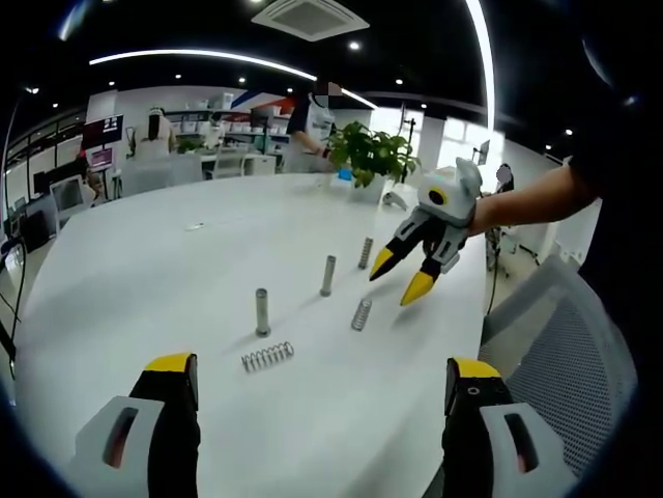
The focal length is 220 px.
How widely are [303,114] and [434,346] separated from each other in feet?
5.301

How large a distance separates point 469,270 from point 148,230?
776 millimetres

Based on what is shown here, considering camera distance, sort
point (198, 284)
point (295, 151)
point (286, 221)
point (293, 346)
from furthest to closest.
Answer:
point (295, 151), point (286, 221), point (198, 284), point (293, 346)

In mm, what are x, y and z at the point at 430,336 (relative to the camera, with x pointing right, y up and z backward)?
(131, -102, -248)

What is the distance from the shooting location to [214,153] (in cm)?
258.1

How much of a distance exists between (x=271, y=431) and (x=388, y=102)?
20.261ft

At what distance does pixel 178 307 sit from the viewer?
226mm

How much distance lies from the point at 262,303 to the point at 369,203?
0.738 meters

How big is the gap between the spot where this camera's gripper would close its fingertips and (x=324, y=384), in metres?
0.087

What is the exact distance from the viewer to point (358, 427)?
0.141 m

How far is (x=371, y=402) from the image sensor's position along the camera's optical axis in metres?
0.165

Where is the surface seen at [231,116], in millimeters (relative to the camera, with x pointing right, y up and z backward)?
(-2220, 3211, -3889)

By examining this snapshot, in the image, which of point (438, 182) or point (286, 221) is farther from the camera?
point (286, 221)

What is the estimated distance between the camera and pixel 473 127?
3555 millimetres

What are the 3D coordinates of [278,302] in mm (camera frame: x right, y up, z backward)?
(-65, -58, -274)

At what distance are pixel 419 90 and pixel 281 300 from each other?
5385 millimetres

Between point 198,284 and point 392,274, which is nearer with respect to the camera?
point 198,284

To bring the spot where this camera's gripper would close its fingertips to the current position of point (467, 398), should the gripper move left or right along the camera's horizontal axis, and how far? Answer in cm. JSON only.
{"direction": "right", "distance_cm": 5.2}

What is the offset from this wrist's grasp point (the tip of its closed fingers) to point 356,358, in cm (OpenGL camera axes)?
(2.6, -4.7, -9.6)

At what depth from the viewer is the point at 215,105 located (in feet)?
11.609

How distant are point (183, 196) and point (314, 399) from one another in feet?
2.721

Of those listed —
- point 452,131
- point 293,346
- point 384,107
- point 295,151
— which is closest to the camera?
point 293,346

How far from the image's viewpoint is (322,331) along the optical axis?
0.240 metres

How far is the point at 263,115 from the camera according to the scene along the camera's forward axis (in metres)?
3.242

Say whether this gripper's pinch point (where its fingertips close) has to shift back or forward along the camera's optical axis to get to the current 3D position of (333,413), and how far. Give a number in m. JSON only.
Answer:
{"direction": "forward", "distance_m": 0.037}

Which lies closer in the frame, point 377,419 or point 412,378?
point 377,419

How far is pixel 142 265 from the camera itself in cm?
28.0
